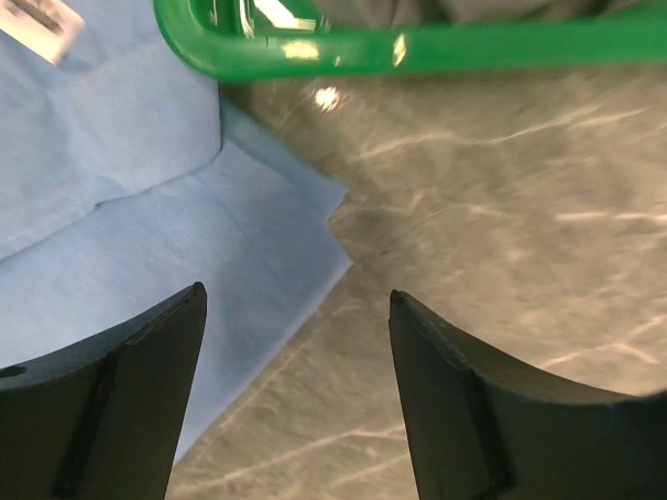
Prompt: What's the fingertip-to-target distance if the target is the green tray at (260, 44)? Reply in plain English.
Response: About 8.0 centimetres.

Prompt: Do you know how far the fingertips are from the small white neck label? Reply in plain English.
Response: My estimate: 13.0 centimetres.

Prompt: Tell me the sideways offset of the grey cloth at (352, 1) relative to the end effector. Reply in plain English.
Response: Close to 1.9 centimetres to the right.

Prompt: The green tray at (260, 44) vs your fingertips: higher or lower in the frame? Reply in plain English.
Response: The green tray at (260, 44) is higher in the frame.

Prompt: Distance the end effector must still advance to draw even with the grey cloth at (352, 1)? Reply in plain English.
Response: 7.8 centimetres from the fingertips.

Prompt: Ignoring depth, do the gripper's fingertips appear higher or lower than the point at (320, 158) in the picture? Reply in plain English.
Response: In the picture, the gripper's fingertips appear lower than the point at (320, 158).

